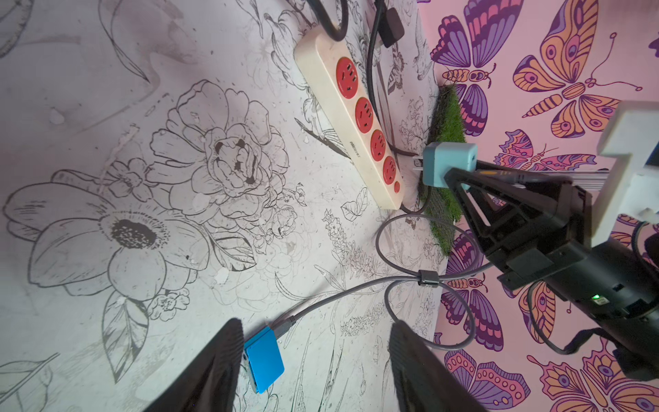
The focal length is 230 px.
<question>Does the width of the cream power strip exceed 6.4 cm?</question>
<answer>no</answer>
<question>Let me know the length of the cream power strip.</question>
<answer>24 cm</answer>
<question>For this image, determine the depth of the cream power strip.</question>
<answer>21 cm</answer>
